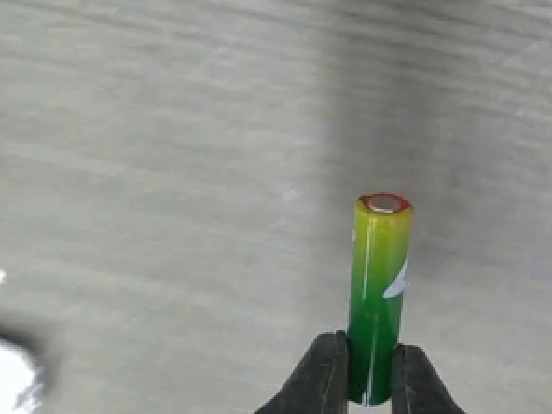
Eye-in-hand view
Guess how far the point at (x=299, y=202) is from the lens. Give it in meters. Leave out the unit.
0.165

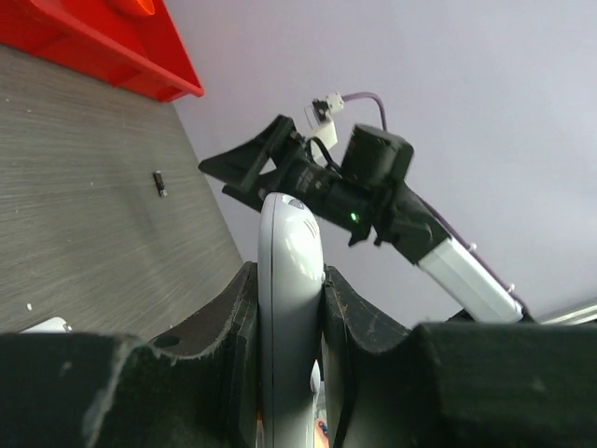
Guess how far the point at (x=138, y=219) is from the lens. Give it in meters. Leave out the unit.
0.473

